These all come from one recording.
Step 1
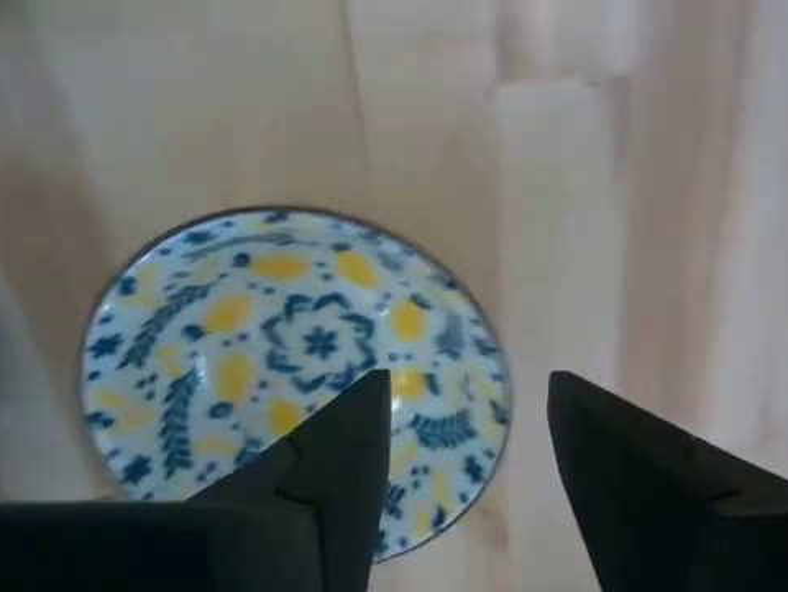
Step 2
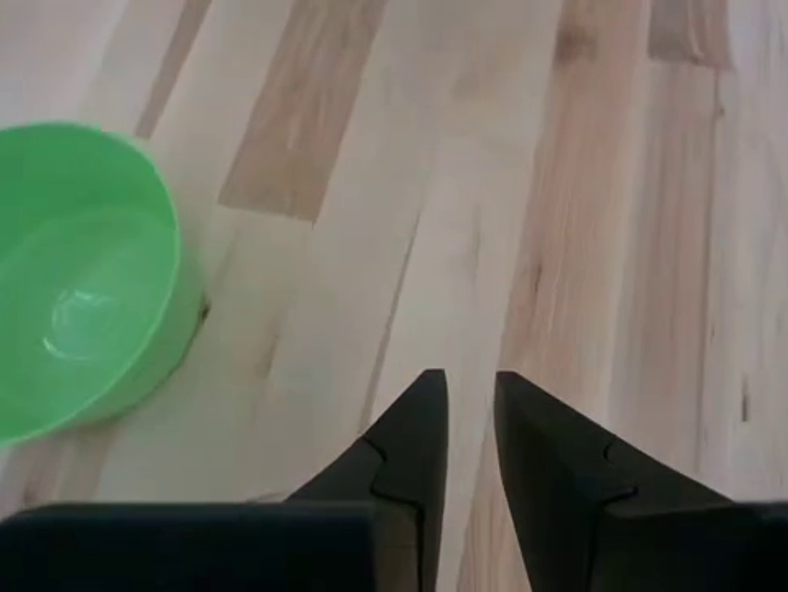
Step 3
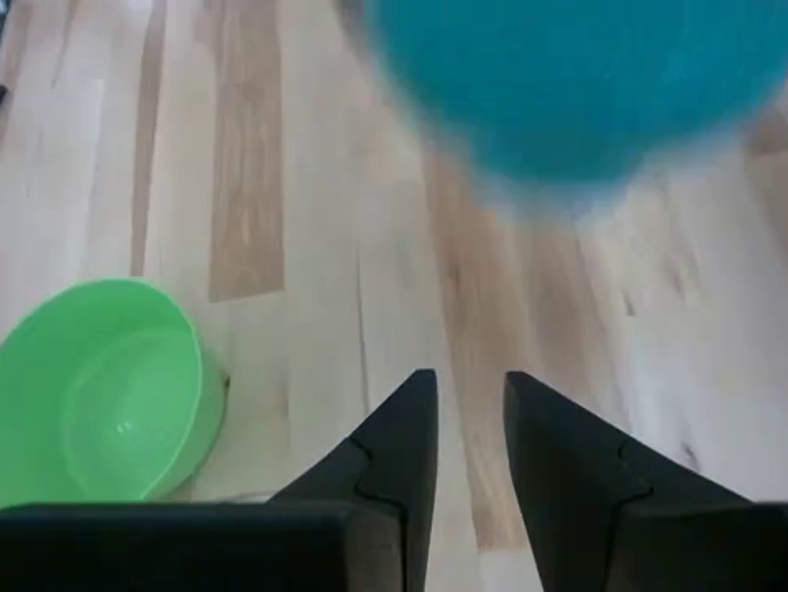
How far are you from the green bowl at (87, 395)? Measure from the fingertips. 26.7 centimeters
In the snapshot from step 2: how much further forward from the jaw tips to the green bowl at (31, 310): 10.8 centimeters
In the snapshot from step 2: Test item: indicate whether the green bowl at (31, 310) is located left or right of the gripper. left
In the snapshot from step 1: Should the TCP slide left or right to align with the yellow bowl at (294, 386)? left
